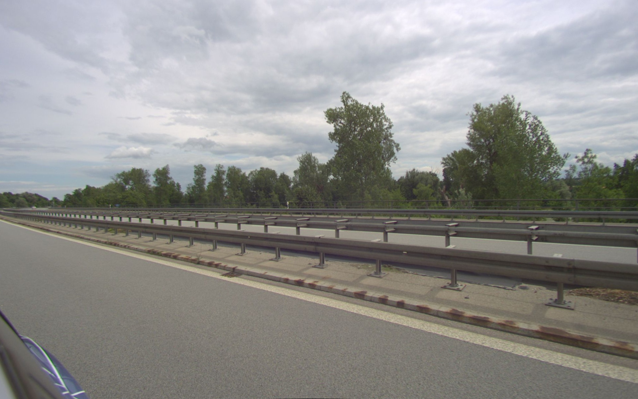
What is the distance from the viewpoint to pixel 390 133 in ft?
189

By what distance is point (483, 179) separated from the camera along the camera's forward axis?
59.0 meters

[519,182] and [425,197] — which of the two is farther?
[425,197]

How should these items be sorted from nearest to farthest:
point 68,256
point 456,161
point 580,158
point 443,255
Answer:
1. point 443,255
2. point 68,256
3. point 580,158
4. point 456,161

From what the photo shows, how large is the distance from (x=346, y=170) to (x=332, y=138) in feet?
44.4

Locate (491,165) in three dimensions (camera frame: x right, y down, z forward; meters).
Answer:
(31.14, -5.68, 58.21)

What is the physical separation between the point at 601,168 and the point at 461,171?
19.9 metres

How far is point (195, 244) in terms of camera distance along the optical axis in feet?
34.5

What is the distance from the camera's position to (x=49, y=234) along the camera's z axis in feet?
59.2

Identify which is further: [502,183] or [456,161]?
[456,161]

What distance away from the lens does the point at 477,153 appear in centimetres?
5878

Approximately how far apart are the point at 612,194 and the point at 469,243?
50.4 metres

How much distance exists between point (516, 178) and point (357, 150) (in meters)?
22.3

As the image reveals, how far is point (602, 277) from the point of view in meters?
3.68

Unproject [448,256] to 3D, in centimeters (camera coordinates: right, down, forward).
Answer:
(195, 82, 479)

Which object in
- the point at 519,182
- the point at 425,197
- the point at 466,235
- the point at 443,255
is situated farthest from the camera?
the point at 425,197

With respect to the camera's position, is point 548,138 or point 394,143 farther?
point 394,143

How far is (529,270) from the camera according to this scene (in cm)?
414

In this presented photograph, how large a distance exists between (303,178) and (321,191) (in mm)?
3695

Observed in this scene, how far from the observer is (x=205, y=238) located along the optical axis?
8.97 meters

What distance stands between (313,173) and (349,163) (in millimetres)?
10483

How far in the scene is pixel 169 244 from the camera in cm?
1092

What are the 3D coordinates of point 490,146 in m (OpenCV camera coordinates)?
(30.38, -8.68, 56.98)
